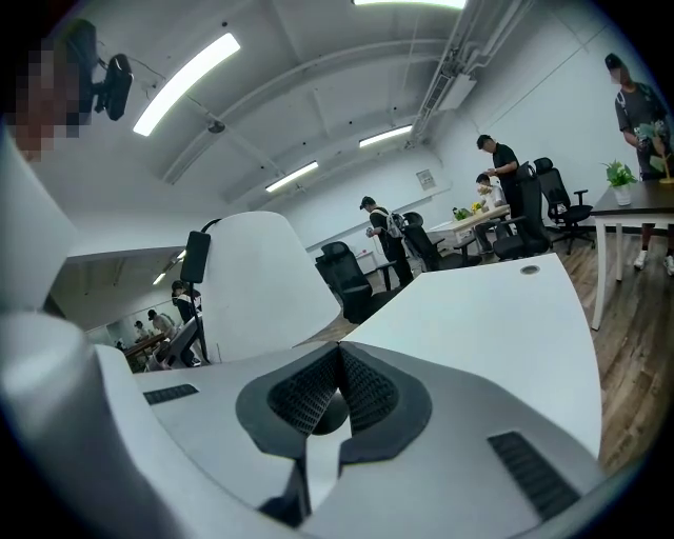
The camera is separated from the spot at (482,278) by 44.5 cm.
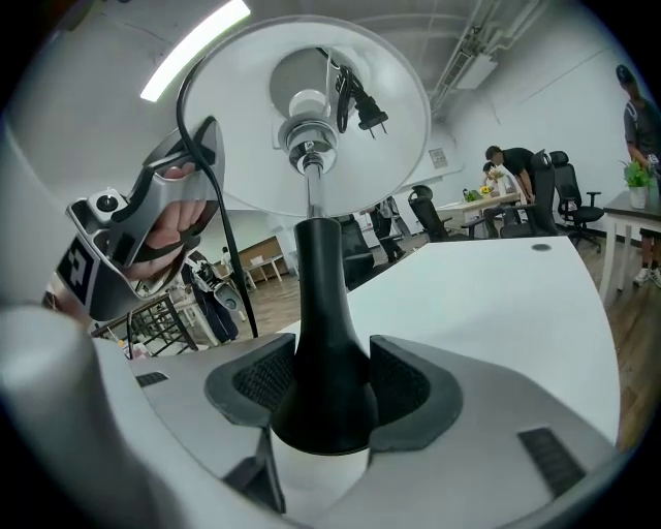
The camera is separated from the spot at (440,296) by 32.1 cm.
